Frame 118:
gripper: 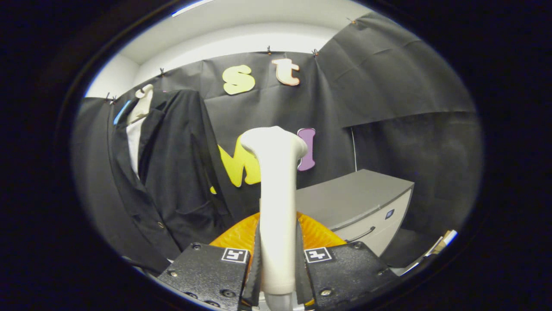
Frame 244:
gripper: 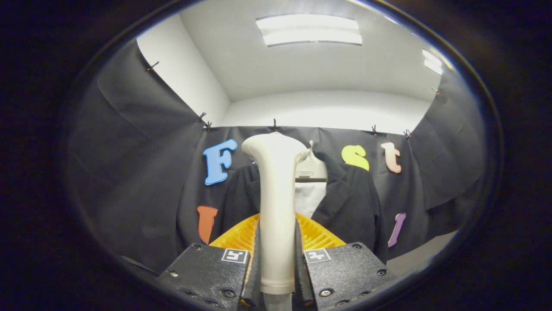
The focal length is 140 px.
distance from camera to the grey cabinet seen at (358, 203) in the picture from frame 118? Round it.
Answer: 36 cm
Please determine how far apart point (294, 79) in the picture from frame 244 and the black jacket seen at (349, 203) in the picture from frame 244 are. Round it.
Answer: 188 cm
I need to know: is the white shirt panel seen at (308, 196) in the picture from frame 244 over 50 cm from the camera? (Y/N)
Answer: N
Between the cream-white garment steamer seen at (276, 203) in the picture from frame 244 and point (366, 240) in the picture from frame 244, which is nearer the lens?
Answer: the cream-white garment steamer seen at (276, 203) in the picture from frame 244
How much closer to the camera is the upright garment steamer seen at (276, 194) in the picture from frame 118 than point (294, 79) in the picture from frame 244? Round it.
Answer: 146 cm
